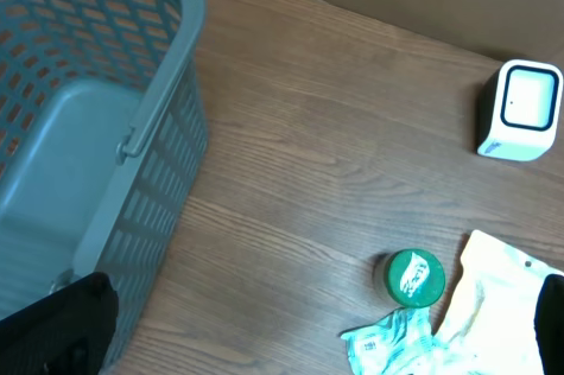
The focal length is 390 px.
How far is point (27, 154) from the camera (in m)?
0.51
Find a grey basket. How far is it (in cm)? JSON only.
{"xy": [68, 132], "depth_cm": 53.2}
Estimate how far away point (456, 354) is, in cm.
46.9
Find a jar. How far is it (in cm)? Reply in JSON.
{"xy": [409, 273], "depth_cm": 43.4}
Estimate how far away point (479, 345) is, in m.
0.47
